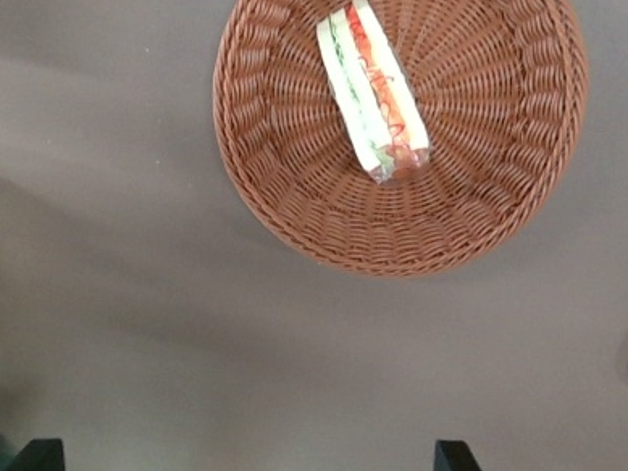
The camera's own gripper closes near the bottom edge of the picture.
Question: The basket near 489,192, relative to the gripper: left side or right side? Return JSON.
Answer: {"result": "right"}

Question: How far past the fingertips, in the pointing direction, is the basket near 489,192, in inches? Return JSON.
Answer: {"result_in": 15.5}

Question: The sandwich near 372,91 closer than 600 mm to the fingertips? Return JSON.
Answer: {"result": true}

